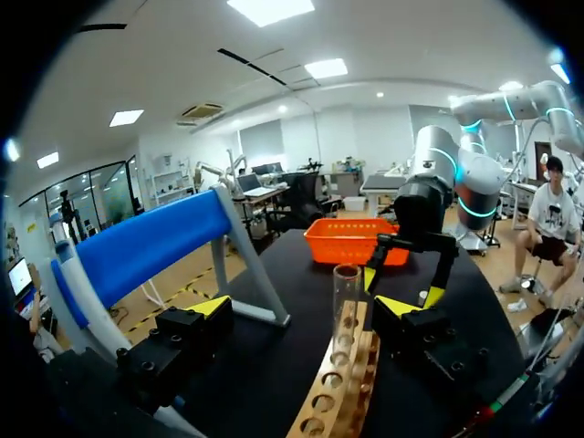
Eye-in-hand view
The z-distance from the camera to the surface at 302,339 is 0.30 meters.
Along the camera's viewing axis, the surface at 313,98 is 3.60 meters out.
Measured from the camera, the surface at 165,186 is 3.66 meters away.
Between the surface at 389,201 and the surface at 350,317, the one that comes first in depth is the surface at 350,317.
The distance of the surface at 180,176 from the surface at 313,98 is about 3.67 meters.
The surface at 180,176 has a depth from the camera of 4.01 meters.
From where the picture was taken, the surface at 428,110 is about 3.58 meters away.
